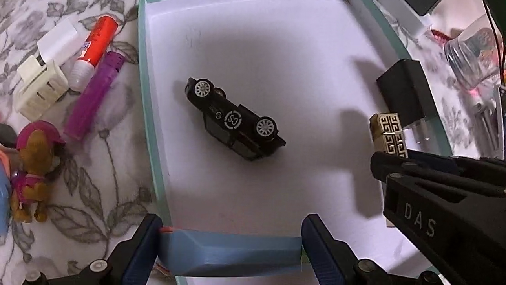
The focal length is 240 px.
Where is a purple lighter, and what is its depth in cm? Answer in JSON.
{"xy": [79, 122], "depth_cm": 16.0}
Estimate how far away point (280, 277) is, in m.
0.14
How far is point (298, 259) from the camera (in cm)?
10.0
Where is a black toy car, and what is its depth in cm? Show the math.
Position in the image: (249, 134)
Edge pixels: (185, 94), (276, 149)
Apparent size = sqrt((276 - 185)**2 + (149 - 94)**2) = 106 px
Physical size ~ 6.4 cm
Distance = focal length * physical size / apparent size = 240 * 6.4 / 106 = 14.5 cm
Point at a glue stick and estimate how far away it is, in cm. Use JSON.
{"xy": [105, 28], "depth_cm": 17.4}
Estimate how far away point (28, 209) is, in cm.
13.9
